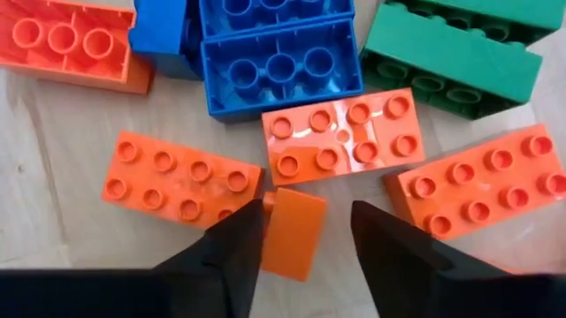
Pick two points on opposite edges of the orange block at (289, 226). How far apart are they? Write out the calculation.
Actual size ≈ 3.0 cm
Edge pixels: (277, 275), (299, 192)
Apparent size = sqrt((299 - 277)^2 + (275 - 192)^2) = 86 px
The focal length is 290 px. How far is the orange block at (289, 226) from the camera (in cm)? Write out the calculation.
Depth = focal length * actual size / apparent size = 290 * 3.0 / 86 = 10.1 cm
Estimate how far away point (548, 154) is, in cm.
10.7
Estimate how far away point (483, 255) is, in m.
0.128
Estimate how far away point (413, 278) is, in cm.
6.8
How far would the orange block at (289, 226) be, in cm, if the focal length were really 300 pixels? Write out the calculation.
Depth = focal length * actual size / apparent size = 300 * 3.0 / 86 = 10.5 cm
